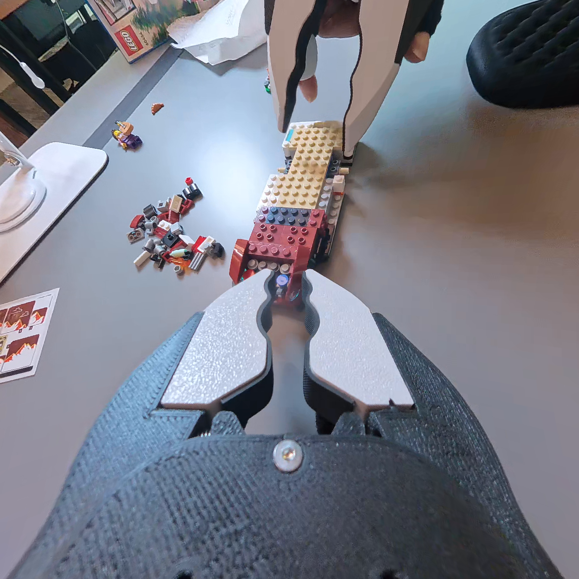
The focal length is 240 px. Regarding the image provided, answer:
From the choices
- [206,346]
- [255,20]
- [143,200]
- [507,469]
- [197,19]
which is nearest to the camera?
[206,346]

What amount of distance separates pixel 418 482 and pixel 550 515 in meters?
0.13

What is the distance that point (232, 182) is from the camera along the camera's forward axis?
0.25 metres

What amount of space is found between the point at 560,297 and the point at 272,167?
23.9 centimetres

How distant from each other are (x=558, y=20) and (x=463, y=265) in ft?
0.79

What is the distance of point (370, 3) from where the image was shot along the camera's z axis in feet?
0.45

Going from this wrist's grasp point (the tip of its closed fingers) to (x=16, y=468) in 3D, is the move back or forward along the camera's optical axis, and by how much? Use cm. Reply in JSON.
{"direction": "forward", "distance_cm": 3.1}

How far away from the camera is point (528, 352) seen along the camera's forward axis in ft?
0.44

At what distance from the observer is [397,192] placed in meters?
0.20

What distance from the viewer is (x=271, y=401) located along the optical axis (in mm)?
155

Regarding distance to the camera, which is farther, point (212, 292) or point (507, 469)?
point (212, 292)

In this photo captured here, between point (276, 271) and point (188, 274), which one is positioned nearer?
point (276, 271)

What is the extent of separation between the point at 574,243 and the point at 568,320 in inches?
2.08

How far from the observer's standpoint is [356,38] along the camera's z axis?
0.988 feet

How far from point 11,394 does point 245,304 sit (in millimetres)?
251

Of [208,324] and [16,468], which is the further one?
[16,468]

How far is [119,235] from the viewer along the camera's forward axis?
254mm

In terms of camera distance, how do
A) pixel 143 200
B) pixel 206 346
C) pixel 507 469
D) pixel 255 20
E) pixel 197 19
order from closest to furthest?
pixel 206 346
pixel 507 469
pixel 143 200
pixel 255 20
pixel 197 19

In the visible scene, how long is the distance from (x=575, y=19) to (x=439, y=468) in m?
0.36

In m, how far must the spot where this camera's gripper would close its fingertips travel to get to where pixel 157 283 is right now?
0.14

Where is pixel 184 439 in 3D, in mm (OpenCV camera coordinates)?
(-24, 35, 56)

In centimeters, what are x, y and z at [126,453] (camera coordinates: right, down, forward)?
(-3.6, 3.6, 5.3)

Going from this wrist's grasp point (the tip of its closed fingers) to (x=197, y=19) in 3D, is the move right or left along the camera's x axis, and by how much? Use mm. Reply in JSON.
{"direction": "left", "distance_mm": 159}

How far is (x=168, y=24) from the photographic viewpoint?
0.42 m

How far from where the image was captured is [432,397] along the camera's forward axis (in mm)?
65

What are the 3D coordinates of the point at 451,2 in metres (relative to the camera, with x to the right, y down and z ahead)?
(0.190, -0.337, 0.285)

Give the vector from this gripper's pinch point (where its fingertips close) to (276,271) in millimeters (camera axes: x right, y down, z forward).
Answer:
(-8, -3, 19)
